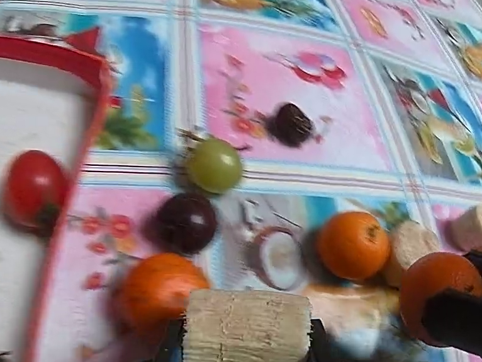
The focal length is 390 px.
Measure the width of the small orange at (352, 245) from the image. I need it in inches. Looks like 1.3 in.
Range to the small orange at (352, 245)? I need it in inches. Close to 6.8 in.
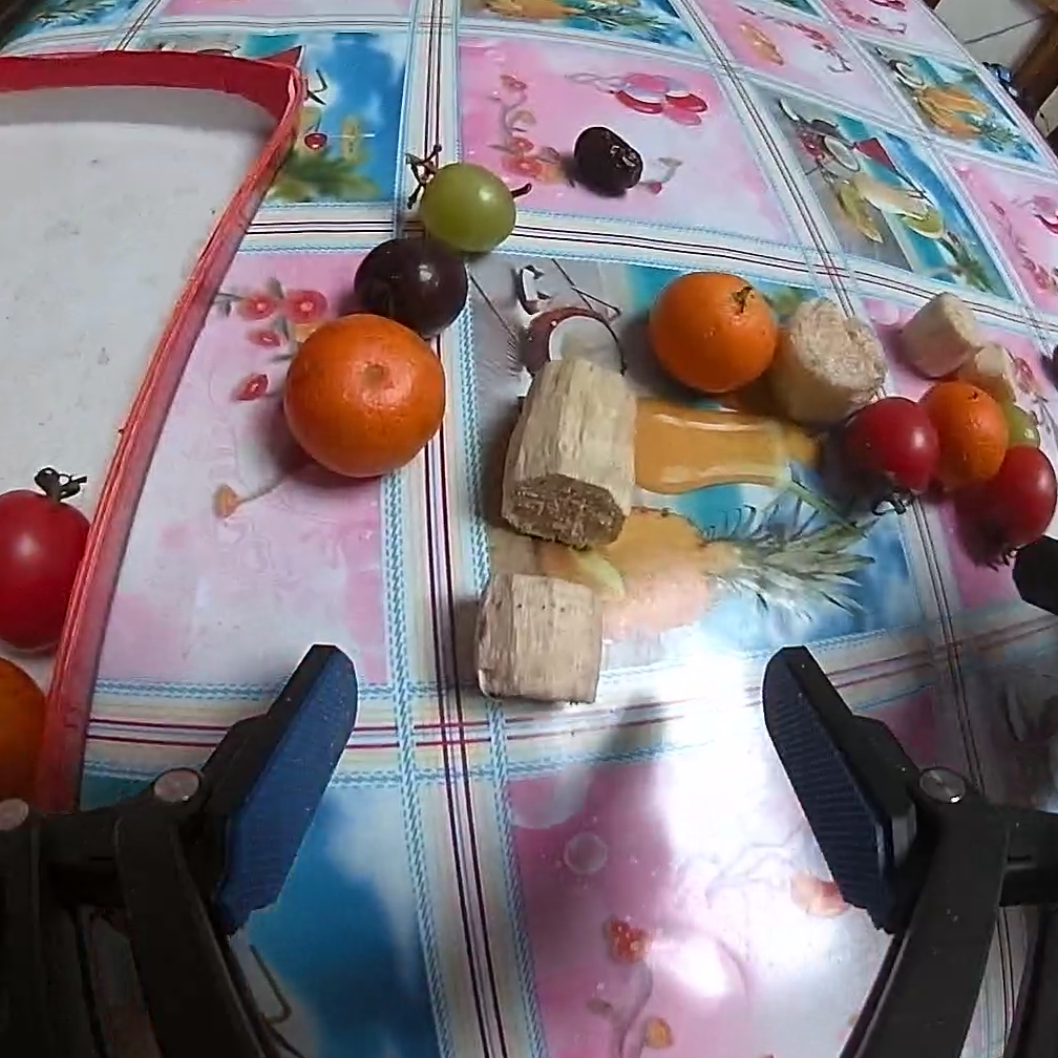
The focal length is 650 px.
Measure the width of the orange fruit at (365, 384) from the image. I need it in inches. Looks like 1.3 in.
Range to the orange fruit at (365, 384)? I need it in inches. Close to 4.9 in.
